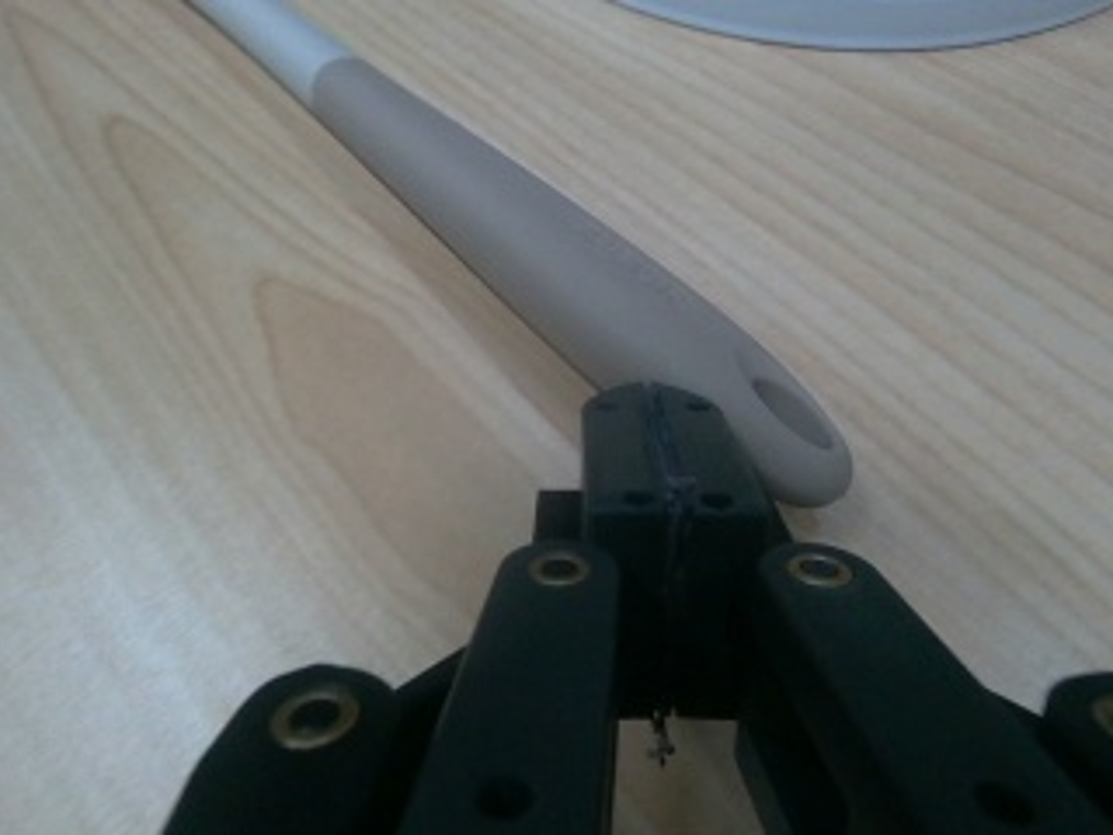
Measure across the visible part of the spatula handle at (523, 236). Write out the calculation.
Actual size ≈ 1.8 cm
Edge pixels: (488, 284), (557, 192)
Size in pixels = √((557 - 488)² + (284 - 192)²) = 115 px
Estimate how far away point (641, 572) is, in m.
0.08
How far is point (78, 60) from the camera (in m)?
0.16
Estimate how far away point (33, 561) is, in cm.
11.0
